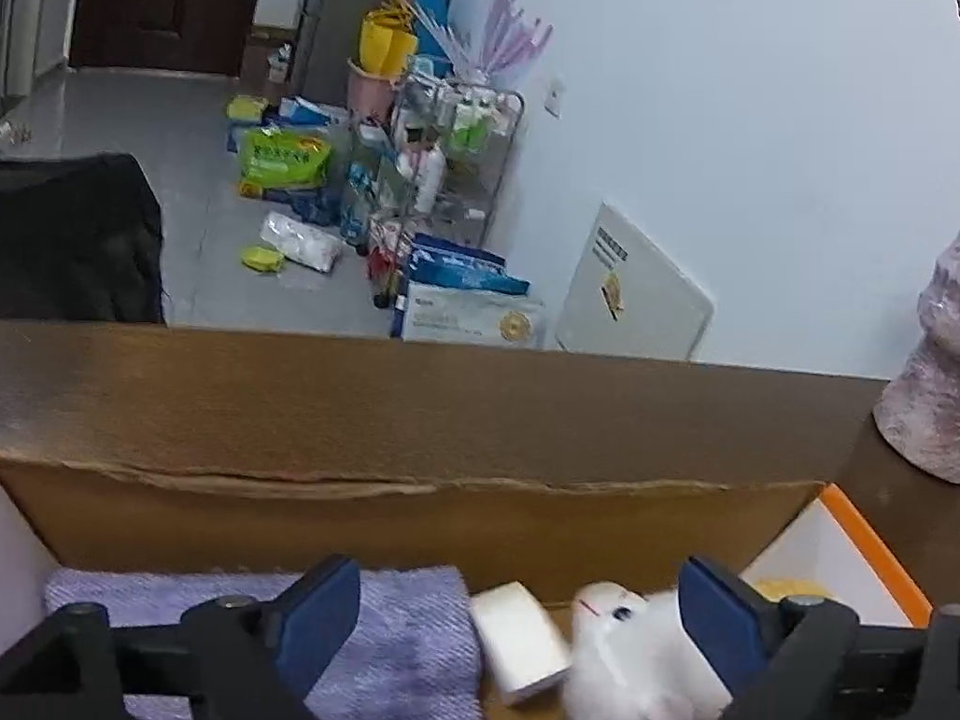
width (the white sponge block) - 26 mm
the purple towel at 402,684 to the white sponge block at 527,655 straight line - 42 mm
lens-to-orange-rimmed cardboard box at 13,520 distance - 167 mm
